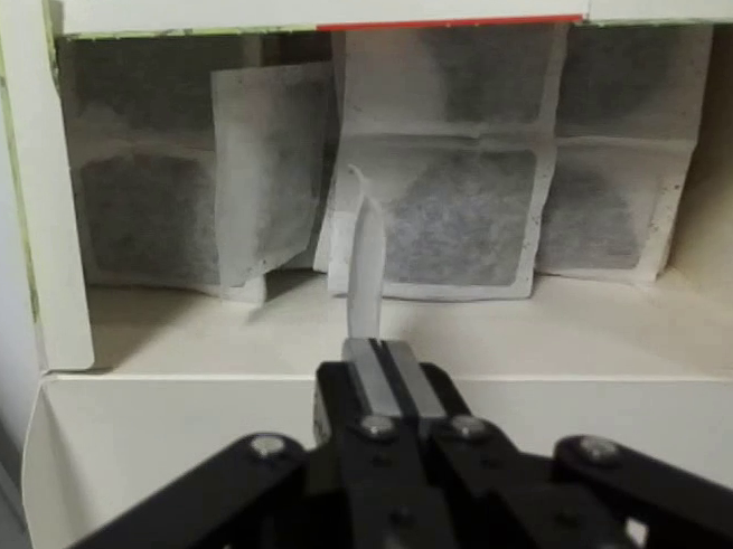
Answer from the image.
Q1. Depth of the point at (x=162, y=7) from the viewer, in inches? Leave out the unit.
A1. 8.4

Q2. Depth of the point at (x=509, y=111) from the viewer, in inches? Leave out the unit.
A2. 11.5

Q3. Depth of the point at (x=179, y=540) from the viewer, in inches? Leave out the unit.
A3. 3.8

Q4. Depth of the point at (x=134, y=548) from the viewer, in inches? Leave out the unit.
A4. 3.7

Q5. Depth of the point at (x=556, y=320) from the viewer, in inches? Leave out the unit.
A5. 12.5

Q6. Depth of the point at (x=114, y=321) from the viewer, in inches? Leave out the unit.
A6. 11.9

